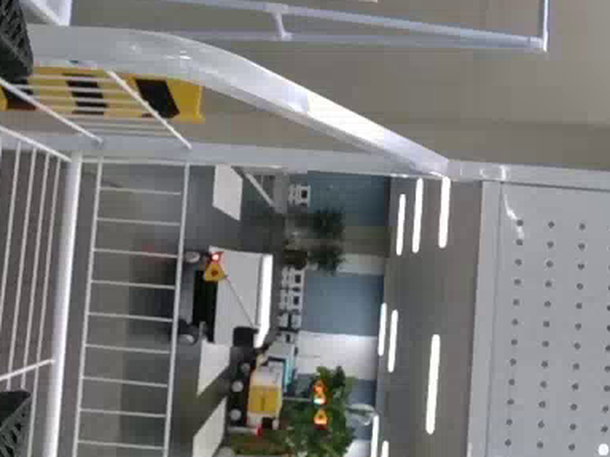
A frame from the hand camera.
1. the depth at the spot at pixel (512,142)? [centimetres]
approx. 170.6 cm
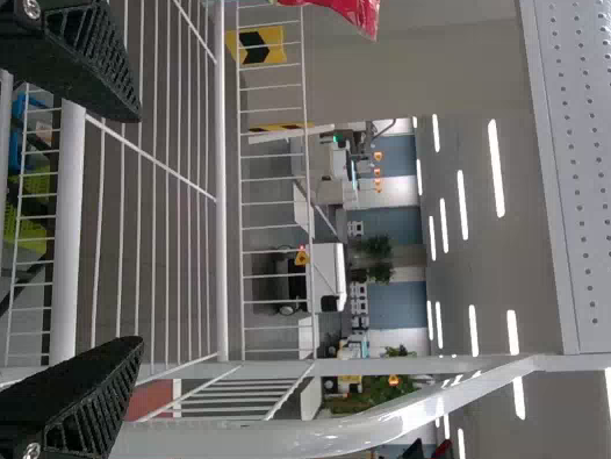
2. the depth at the spot at pixel (67,127)? [centimetres]
approx. 26.0 cm
